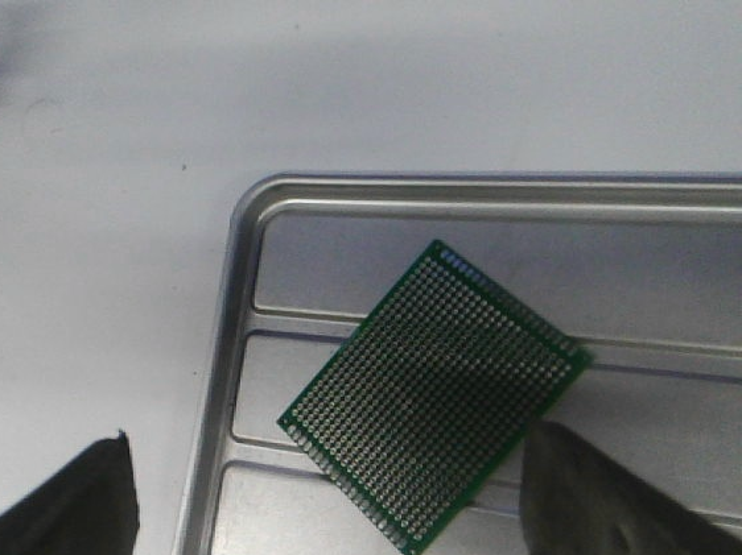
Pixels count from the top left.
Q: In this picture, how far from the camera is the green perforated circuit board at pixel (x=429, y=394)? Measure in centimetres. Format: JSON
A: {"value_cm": 20.3}
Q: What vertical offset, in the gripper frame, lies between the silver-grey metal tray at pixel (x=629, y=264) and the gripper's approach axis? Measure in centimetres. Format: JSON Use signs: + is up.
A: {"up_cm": 1.2}
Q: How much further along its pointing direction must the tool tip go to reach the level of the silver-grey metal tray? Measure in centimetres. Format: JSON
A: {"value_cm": 9.0}
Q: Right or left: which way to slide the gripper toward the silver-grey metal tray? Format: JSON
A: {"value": "right"}
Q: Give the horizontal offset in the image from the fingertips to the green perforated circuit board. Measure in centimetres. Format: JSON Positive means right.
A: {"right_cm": 3.2}
